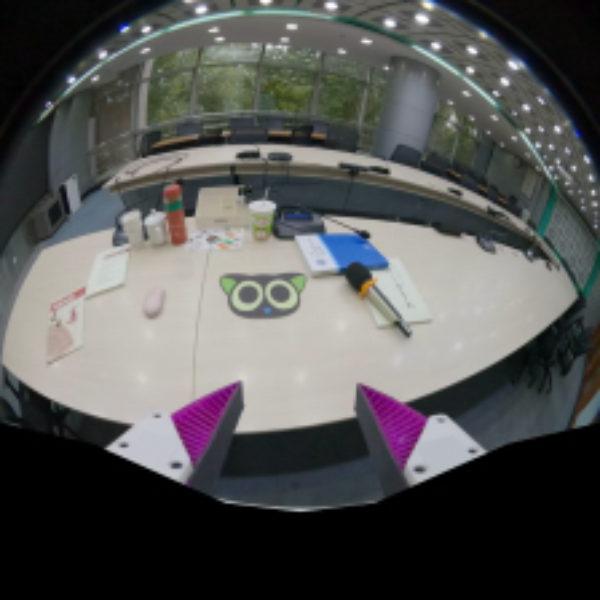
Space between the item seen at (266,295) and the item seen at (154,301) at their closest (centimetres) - 16.5 centimeters
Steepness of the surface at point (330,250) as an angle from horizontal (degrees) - 1 degree
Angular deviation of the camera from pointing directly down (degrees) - 43 degrees
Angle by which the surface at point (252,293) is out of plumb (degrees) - 89 degrees
